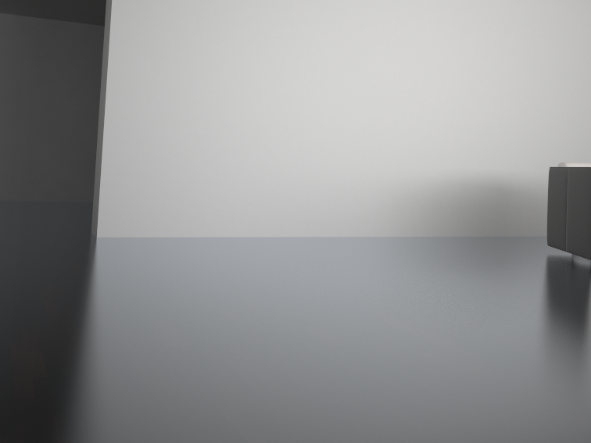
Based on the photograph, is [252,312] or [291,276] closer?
[252,312]

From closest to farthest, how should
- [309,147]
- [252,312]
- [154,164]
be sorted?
[252,312] < [154,164] < [309,147]

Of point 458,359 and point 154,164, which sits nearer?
point 458,359

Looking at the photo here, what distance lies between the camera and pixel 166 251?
444cm

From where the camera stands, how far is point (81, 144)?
879 centimetres

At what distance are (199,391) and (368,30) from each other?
4544 millimetres

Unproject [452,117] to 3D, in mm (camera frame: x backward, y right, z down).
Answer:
(-6180, 1435, -945)

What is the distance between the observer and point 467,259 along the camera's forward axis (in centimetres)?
465

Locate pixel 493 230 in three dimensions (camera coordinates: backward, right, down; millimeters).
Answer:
(-6466, 1866, 89)

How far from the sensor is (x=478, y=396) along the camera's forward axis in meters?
1.84

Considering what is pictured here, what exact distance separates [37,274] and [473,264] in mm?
2576

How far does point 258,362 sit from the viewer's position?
6.85 ft

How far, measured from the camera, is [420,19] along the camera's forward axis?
596 centimetres

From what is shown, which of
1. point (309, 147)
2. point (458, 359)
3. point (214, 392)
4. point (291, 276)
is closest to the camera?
point (214, 392)

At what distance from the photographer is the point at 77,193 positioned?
8834 millimetres

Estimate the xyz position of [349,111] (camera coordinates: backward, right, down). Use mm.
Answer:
(-5767, 454, -932)

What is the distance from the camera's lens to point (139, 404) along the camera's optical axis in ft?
5.60

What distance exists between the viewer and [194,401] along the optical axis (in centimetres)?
174

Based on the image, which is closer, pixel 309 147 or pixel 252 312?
pixel 252 312

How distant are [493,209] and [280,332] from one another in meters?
4.46

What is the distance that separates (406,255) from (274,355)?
9.03 ft

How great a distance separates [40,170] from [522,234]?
5753mm

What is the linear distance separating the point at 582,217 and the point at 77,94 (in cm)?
644
